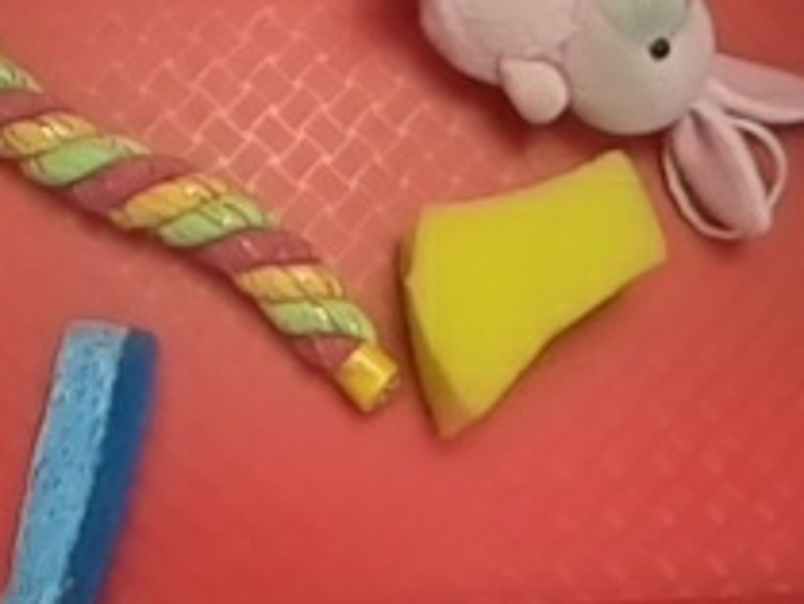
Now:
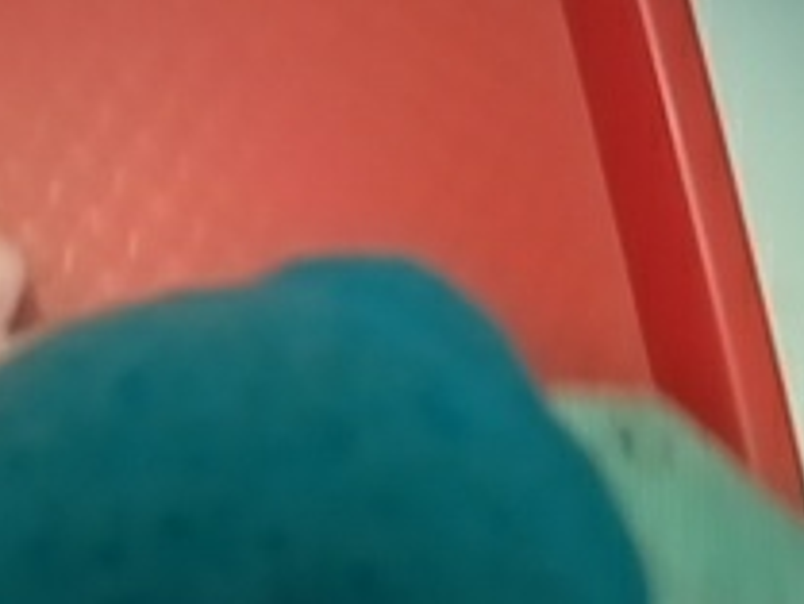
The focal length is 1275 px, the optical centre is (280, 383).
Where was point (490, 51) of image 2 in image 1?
out of view
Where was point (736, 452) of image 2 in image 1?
out of view
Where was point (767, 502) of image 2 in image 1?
out of view
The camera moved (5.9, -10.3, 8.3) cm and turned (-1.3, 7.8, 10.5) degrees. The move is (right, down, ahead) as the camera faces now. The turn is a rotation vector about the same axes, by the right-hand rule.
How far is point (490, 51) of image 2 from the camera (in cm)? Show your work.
Same point in image 1: out of view, so can't triangulate
Depth by eye ≈ 22.8 cm
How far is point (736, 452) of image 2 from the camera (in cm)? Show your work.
Same point in image 1: out of view, so can't triangulate
Depth by eye ≈ 21.4 cm
